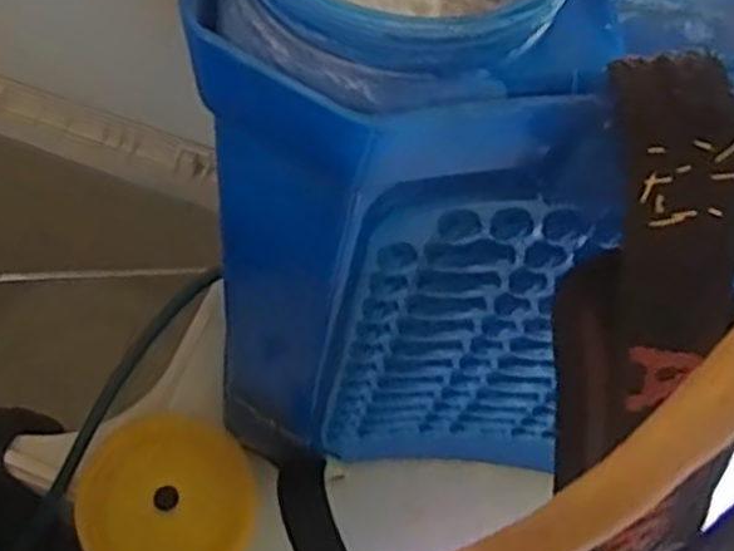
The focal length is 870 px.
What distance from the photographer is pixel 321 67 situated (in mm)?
286

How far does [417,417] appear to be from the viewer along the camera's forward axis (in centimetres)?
56.7

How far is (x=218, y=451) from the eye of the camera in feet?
2.12

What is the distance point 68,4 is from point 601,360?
0.87 m

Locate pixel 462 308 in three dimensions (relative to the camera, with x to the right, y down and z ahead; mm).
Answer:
(45, 16, 425)

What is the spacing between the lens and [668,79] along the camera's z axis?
271mm

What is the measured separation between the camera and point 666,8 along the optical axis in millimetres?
351

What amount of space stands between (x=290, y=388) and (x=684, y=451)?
38.5cm

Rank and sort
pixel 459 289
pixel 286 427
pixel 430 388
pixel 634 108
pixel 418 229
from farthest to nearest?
pixel 286 427 > pixel 430 388 > pixel 459 289 > pixel 418 229 > pixel 634 108

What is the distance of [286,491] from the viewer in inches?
23.69

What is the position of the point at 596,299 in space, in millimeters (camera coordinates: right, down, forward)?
(72, 7, 283)

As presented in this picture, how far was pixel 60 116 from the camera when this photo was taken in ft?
2.80

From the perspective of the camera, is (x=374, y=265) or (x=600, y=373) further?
(x=374, y=265)

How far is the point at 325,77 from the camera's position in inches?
11.26

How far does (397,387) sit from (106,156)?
0.49m

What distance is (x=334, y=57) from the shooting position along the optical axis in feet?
0.94

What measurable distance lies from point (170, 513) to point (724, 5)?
1.595 feet

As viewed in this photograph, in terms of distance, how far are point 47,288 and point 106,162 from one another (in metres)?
0.47

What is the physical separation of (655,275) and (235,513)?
436 millimetres

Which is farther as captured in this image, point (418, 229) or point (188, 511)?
point (188, 511)

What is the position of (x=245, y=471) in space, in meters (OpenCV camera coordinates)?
(-0.090, 0.143, 0.639)

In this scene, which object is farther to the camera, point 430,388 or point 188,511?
point 188,511

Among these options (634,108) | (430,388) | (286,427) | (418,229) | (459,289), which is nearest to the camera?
(634,108)
